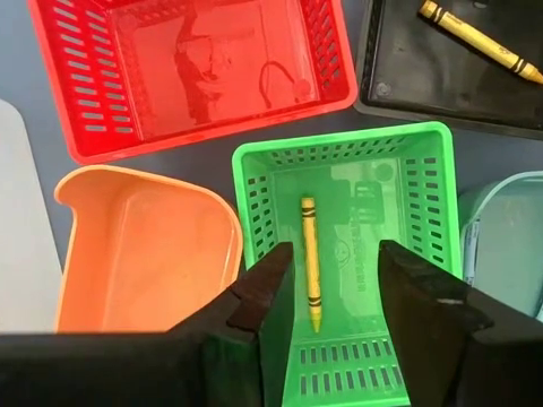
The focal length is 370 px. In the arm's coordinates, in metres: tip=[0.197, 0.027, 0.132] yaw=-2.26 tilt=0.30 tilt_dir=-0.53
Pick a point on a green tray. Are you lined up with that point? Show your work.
Green tray: at (415, 158)
Spot straight below the gripper: (326, 216)
Gap right in the picture ≈ 0.053 m
Gap up in the picture ≈ 0.037 m
Picture right, in the arm's axes = (cos(yaw), sin(yaw)) = (cos(-2.26), sin(-2.26)) = (-0.636, -0.772)
Picture up, in the arm's axes = (-sin(yaw), cos(yaw)) = (0.772, -0.636)
Move = gap right · picture right + gap up · picture up = 0.053 · (-0.636, -0.772) + 0.037 · (0.772, -0.636) = (-0.005, -0.064) m
Goal = tip + move = (0.197, 0.027) + (-0.005, -0.064) = (0.192, -0.037) m
Distance to move = √((-0.005)² + (-0.064)²) = 0.064 m
Lined up (within 0.02 m)? 0.064 ≥ 0.02, so no
